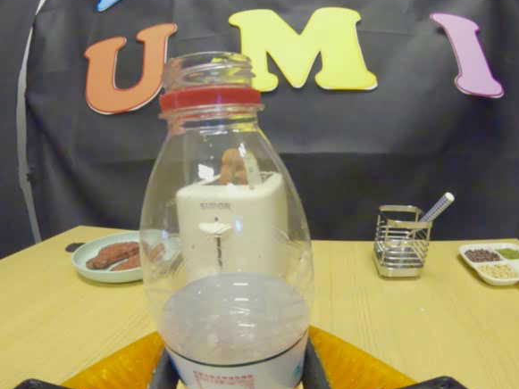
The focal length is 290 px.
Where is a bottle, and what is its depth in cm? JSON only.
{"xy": [226, 244], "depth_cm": 8.6}
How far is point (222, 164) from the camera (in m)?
0.087
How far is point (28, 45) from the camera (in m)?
0.728
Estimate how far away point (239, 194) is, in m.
0.085
